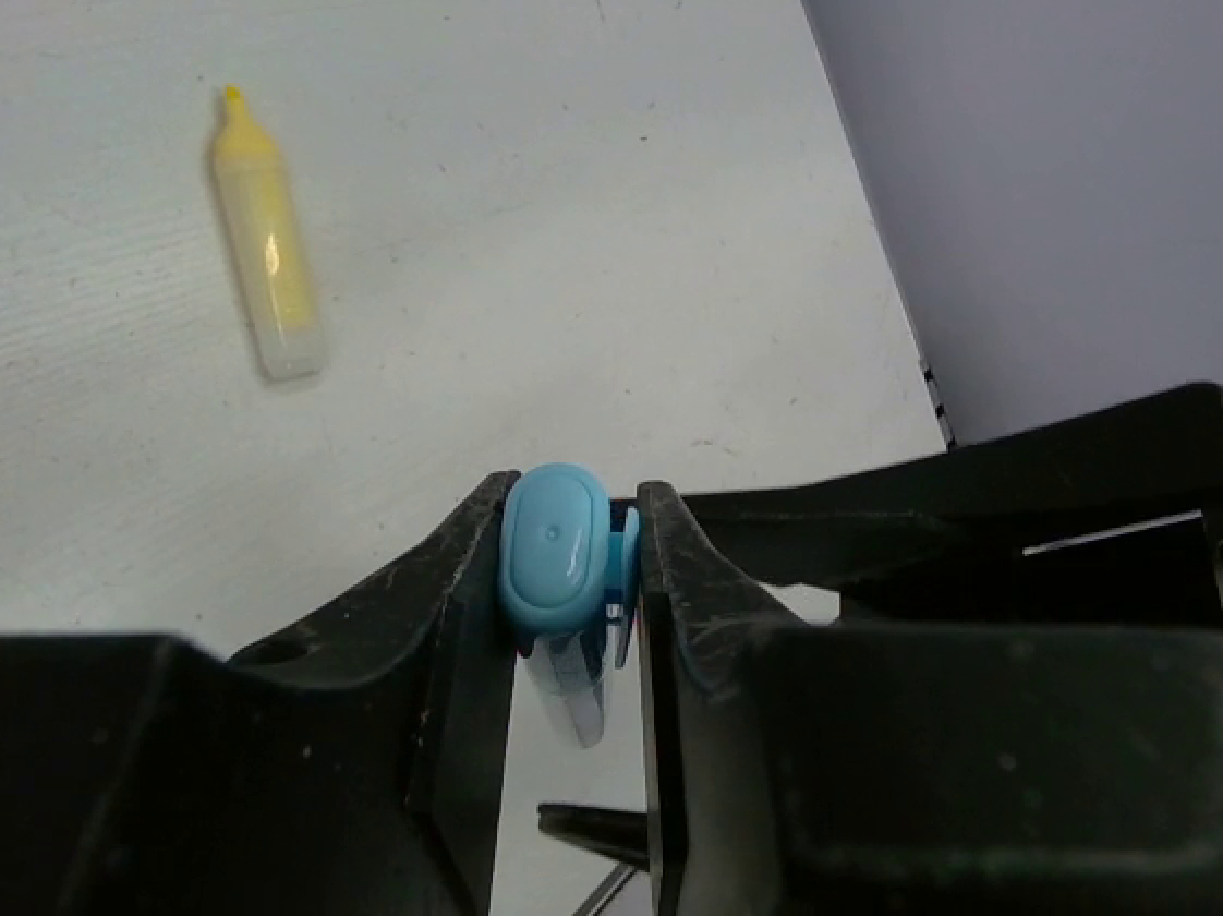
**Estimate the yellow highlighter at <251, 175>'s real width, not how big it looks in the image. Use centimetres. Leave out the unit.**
2.2

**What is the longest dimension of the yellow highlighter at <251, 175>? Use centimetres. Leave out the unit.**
10.4

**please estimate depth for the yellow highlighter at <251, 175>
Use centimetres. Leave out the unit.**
29.6

